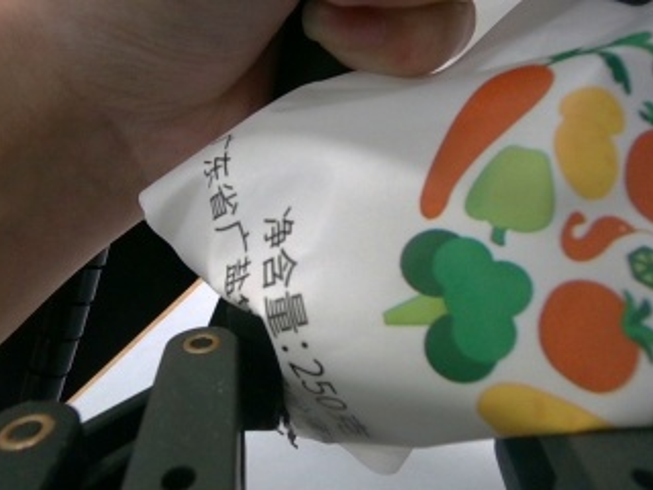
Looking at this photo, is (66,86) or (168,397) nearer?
(168,397)

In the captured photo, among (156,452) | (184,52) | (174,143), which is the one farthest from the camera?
(174,143)

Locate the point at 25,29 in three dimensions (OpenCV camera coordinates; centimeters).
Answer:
(-6.9, -4.9, 9.8)

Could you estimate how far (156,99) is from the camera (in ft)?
0.359

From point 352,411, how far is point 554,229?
0.138ft

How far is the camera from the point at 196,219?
3.54 inches

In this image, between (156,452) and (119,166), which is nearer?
(156,452)

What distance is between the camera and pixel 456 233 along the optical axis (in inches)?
2.56

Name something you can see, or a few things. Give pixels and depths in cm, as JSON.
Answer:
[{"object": "printed bag", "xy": [492, 254], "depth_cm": 6.3}]

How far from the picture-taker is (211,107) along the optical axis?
11.6 cm

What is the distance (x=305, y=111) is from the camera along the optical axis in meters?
0.084

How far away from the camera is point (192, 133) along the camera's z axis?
4.75 inches

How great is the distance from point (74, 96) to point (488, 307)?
0.106m

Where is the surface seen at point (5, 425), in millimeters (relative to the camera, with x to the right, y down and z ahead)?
(-46, 26, 62)

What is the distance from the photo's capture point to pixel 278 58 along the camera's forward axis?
0.123m

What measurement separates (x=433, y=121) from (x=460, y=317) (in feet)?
0.099

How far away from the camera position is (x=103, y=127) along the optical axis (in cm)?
11.5

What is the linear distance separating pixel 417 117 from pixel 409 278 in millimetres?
26
